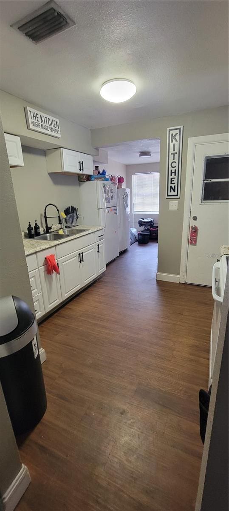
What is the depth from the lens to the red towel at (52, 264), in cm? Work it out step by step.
Edge pixels: (49, 254), (53, 273)
Physical span across the line of sight: about 21.0 cm
Span in pixels = sqrt((53 - 49)^2 + (273 - 254)^2) = 19 px
Focal length: about 210 px
Depth = focal length * physical span / span in pixels = 210 * 21.0 / 19 = 232.1 cm
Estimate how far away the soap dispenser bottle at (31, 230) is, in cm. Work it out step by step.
Edge pixels: (29, 221), (31, 238)
Physical span across the line of sight: about 21.7 cm
Span in pixels = sqrt((31 - 29)^2 + (238 - 221)^2) = 17 px
Depth = focal length * physical span / span in pixels = 210 * 21.7 / 17 = 268.1 cm
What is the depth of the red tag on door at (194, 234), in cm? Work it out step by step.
Edge pixels: (194, 225), (192, 245)
Physical span across the line of sight: about 30.7 cm
Span in pixels = sqrt((194 - 192)^2 + (245 - 225)^2) = 20 px
Depth = focal length * physical span / span in pixels = 210 * 30.7 / 20 = 322.4 cm
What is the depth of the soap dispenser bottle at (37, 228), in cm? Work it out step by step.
Edge pixels: (35, 220), (38, 236)
Physical span across the line of sight: about 22.1 cm
Span in pixels = sqrt((38 - 35)^2 + (236 - 220)^2) = 16 px
Depth = focal length * physical span / span in pixels = 210 * 22.1 / 16 = 290.1 cm
